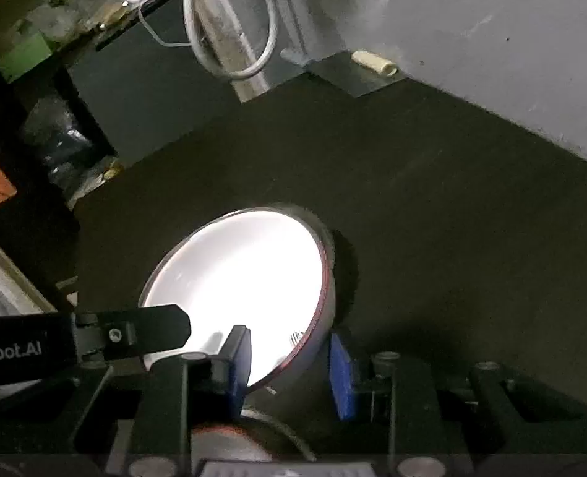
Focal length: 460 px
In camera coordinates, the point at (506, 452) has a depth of 59 mm.
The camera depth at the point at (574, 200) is 309 mm.
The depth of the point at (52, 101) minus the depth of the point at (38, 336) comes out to 1626 mm.
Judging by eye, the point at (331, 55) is 689 mm from the camera.
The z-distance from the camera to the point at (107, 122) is 1224 mm.
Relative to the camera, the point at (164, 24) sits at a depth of 1139 mm.
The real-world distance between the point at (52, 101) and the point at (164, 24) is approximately 914 mm.
